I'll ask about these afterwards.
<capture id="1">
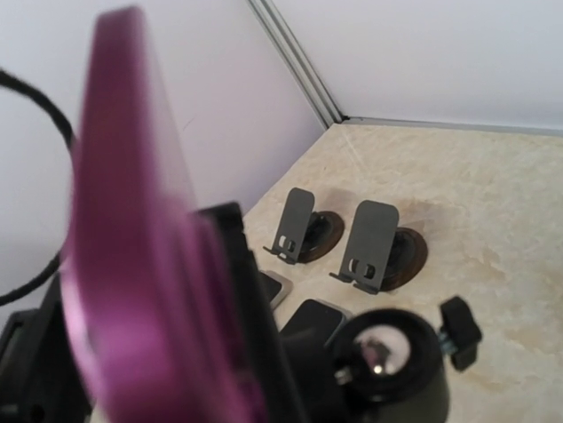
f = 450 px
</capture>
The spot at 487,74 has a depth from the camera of 57 cm.
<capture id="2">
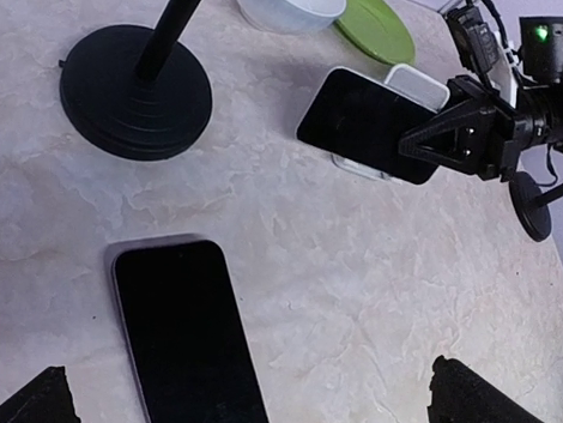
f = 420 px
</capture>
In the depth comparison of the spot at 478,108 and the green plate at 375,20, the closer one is the spot at 478,108.
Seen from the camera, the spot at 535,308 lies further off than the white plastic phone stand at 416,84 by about 15 cm.
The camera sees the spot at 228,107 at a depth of 33 cm.
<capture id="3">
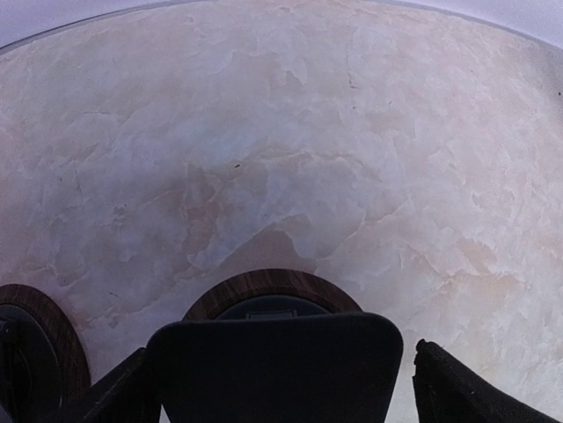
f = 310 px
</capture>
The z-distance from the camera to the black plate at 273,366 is 7 cm.
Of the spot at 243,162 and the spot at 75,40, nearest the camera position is the spot at 243,162.
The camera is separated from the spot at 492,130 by 17 cm.
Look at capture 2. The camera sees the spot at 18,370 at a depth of 18 cm.
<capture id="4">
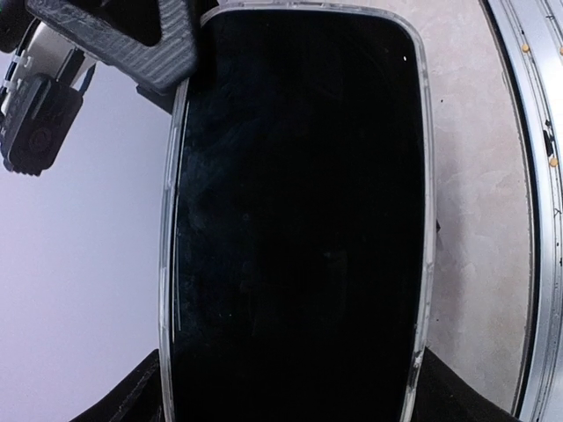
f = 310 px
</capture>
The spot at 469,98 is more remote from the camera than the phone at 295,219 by 12 cm.
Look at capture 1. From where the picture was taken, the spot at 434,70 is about 63 cm away.
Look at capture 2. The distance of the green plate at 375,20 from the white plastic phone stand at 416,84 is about 23 cm.
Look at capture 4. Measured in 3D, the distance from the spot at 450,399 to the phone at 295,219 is 6 cm.
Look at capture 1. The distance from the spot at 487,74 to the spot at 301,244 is 34 cm.
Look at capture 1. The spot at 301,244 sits 59 cm from the camera.
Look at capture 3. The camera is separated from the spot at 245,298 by 13 cm.
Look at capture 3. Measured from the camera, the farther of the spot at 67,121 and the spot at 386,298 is the spot at 67,121.
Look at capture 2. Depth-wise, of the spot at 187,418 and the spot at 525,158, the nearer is the spot at 187,418.
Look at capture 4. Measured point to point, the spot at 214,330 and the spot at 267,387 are 2 cm apart.
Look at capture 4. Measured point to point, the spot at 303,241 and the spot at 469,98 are 20 cm apart.
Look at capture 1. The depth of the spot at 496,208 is 49 cm.
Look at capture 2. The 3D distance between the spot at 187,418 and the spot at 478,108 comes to 31 cm.
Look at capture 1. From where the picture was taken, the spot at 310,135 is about 90 cm away.
